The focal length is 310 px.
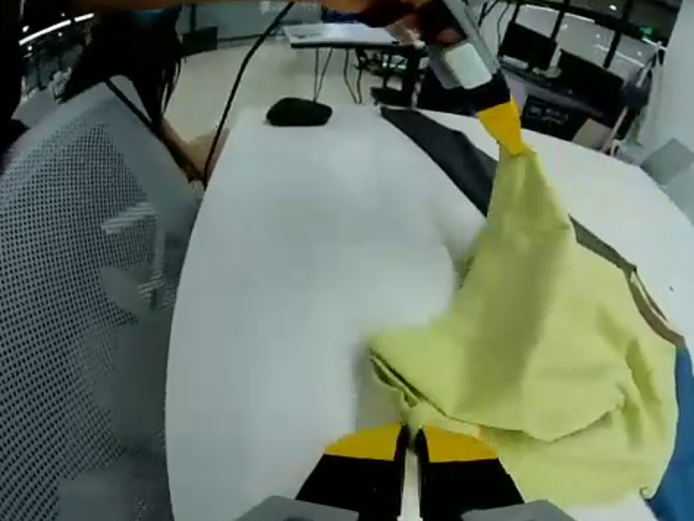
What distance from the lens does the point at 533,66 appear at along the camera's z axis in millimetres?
2042

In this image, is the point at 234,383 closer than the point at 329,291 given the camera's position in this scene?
Yes

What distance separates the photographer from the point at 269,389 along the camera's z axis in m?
0.171

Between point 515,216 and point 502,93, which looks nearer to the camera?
point 502,93

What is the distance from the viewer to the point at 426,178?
1.151ft

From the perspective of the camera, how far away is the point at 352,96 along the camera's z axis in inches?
112.54

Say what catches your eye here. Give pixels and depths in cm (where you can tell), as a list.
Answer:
- blue sleeve (682,465)
- black sleeve (461,160): 39.2 cm
- table (280,267): 23.8 cm
- garment (558,341): 19.0 cm

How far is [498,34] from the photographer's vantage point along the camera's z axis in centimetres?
344.7

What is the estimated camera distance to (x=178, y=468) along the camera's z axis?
0.130 metres

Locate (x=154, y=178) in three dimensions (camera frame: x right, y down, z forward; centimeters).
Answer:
(-18.0, -7.7, 24.0)

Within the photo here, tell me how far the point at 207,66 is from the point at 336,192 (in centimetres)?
498.0

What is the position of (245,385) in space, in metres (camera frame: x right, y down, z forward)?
(-0.064, 0.074, 0.172)

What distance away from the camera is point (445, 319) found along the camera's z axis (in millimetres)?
207

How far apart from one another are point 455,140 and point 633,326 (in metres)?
0.369

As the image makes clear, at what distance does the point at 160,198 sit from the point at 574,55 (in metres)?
3.965

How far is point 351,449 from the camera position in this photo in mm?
83

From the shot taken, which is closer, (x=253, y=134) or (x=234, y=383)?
(x=234, y=383)

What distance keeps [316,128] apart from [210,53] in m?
6.198
